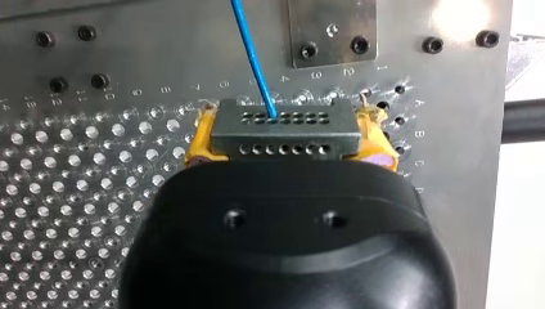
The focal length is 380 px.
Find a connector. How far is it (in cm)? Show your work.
Pixel: (287, 126)
Edges: (212, 128), (357, 128)
Apparent size = 357 - 212 = 145 px
Actual size ≈ 4.8 cm
Distance = focal length · actual size / apparent size = 380 · 4.8 / 145 = 12.6 cm
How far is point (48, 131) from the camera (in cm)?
28.3
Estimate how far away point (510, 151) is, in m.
0.265
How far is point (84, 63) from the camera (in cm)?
25.8
